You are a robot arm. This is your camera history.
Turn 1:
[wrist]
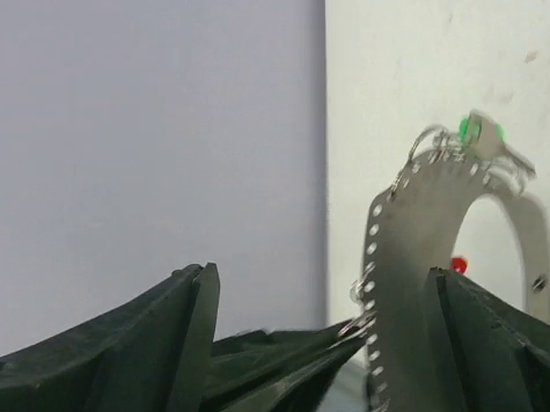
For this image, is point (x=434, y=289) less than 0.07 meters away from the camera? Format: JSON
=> {"result": false}
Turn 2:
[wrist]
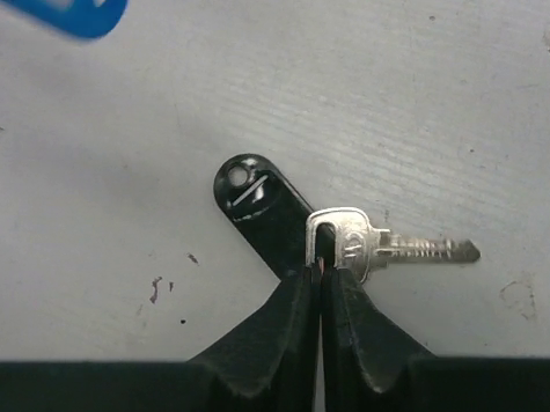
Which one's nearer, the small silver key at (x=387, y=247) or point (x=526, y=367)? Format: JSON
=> {"result": "point (x=526, y=367)"}
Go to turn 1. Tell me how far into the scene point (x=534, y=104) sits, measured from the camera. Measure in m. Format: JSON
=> {"result_m": 0.409}
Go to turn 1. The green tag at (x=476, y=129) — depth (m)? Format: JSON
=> {"result_m": 0.250}
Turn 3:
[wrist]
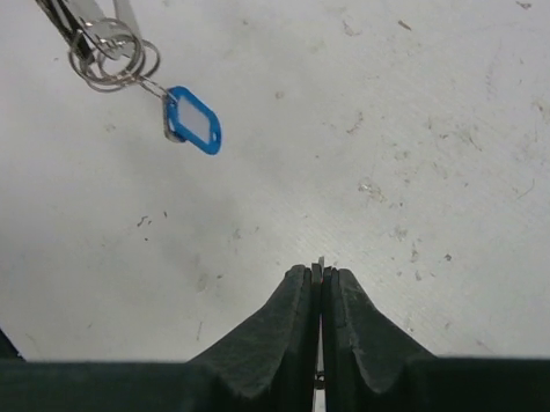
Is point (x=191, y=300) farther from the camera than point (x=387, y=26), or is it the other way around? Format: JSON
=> {"result": "point (x=387, y=26)"}
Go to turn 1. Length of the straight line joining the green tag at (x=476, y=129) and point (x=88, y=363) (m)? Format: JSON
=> {"result_m": 0.224}
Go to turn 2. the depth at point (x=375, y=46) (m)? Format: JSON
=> {"result_m": 0.160}
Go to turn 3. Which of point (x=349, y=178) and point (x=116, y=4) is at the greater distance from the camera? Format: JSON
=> {"result": "point (x=116, y=4)"}
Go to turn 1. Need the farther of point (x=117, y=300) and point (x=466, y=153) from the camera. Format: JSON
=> {"result": "point (x=117, y=300)"}
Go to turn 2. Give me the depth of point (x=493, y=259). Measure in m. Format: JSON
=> {"result_m": 0.145}
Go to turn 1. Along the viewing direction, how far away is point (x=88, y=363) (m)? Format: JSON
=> {"result_m": 0.080}
